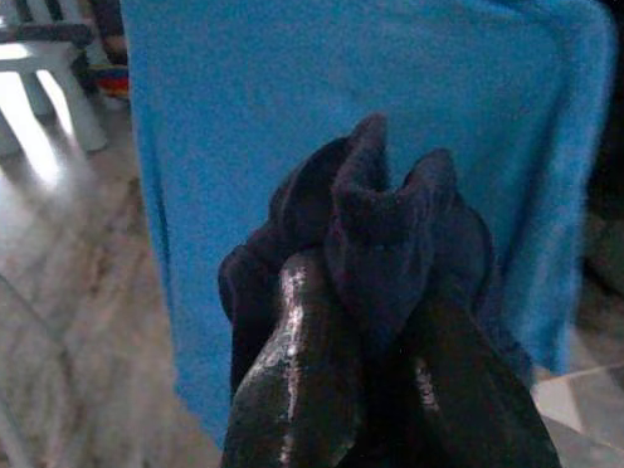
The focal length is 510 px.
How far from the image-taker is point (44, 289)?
106.4cm

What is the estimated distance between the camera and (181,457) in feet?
2.637

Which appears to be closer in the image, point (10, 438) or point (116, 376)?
point (10, 438)

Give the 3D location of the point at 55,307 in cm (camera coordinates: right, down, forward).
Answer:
(-50.8, 14.7, 102.8)

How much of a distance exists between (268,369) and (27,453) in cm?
73.1

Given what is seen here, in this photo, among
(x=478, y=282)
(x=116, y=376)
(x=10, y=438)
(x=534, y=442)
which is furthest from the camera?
(x=116, y=376)

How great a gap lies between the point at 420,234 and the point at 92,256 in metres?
1.180

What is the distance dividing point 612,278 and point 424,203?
1.000 metres

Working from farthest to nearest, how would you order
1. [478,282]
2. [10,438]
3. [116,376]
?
1. [116,376]
2. [10,438]
3. [478,282]

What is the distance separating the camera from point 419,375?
62 mm

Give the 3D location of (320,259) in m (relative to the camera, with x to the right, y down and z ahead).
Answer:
(0.001, 0.004, 0.079)

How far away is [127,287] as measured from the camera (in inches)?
41.85

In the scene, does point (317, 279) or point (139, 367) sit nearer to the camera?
point (317, 279)

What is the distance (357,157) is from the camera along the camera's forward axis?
8.4 cm

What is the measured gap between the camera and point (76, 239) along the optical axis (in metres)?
1.178

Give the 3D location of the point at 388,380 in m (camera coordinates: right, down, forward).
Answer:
(0.010, 0.020, 0.068)

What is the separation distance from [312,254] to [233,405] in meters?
0.028

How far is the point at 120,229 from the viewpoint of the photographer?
3.937 ft

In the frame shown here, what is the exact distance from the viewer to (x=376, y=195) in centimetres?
6.5

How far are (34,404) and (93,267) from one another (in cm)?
32.1

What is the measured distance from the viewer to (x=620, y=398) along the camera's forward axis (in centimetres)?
82.7

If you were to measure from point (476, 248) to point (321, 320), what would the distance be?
4.2cm

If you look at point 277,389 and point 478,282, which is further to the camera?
point 478,282
